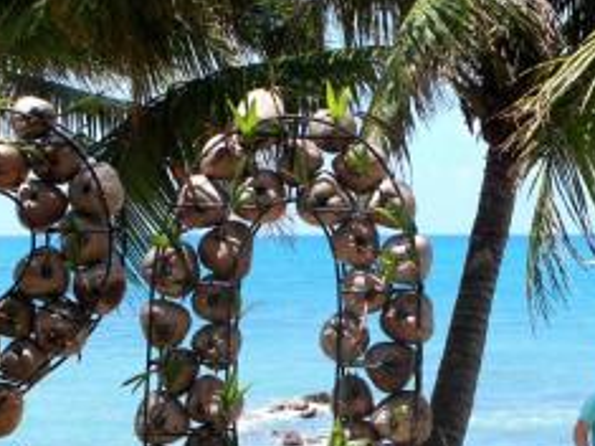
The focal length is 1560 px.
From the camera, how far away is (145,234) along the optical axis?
12776mm

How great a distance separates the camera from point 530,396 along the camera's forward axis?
139 feet

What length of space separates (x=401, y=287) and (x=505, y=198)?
15.2 ft

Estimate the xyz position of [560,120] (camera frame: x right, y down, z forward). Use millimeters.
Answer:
(1678, -655, 9883)

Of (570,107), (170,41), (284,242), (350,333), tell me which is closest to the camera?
(350,333)

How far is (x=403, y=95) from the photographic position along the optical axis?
420 inches

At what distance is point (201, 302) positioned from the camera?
8091 mm

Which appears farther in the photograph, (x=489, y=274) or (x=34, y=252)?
(x=489, y=274)

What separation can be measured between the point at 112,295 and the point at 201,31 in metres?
4.36

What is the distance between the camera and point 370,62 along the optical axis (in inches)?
491

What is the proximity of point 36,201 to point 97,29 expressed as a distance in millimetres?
3530

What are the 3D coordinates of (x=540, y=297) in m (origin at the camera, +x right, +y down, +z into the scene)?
(1.75, 0.54, 11.17)

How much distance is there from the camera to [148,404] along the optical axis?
313 inches

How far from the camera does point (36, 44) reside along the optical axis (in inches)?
531

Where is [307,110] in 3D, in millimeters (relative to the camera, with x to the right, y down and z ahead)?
(80, -861, 11999)

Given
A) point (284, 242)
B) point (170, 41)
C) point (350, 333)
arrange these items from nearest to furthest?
point (350, 333), point (170, 41), point (284, 242)

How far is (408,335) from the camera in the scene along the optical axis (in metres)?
7.95

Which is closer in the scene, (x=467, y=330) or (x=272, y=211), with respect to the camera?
(x=272, y=211)

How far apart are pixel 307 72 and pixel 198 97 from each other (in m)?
0.88

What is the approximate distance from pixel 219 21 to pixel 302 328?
2139 inches

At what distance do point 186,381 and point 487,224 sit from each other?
5.01 metres

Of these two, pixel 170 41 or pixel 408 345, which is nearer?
pixel 408 345

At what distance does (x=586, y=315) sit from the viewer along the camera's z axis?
7226 cm
